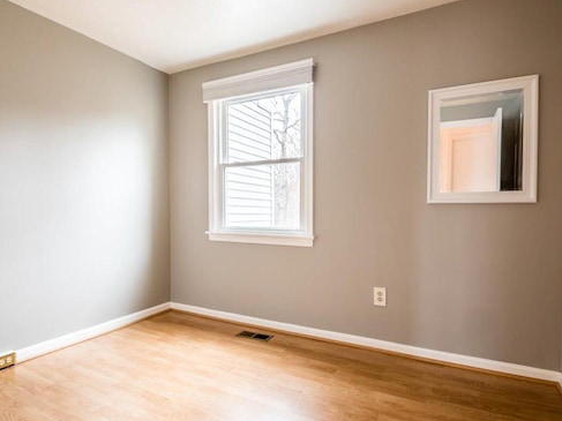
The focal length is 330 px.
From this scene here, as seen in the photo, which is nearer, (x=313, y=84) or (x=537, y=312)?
(x=537, y=312)

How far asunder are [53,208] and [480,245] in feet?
10.1

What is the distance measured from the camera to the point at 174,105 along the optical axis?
3.51 meters

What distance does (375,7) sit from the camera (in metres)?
2.38

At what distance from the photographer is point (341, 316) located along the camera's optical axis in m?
2.69

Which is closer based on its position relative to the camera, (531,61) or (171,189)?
(531,61)

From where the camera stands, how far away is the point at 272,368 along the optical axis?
223 cm

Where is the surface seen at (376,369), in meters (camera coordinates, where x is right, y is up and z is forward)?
(0.64, -1.07, 2.22)

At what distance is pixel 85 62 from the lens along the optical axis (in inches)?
109

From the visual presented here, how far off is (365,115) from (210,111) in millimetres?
1539

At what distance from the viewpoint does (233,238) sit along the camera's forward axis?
317 centimetres

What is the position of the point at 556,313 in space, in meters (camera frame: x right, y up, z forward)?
(1.68, -0.63, 2.04)

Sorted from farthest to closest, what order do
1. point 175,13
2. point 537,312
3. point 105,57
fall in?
point 105,57
point 175,13
point 537,312

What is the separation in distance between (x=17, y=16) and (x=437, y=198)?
10.5 ft

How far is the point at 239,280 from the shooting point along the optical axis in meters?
3.16

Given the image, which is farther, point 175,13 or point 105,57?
point 105,57

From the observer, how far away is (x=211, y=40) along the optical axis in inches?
113

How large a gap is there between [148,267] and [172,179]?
0.95 m

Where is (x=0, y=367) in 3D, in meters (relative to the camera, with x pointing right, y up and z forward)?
(-1.87, -1.05, 2.17)

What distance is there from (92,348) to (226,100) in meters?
2.44

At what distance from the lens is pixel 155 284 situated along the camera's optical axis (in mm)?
3414

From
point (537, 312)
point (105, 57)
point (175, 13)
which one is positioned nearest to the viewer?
point (537, 312)

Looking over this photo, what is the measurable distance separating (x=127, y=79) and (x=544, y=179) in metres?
3.38
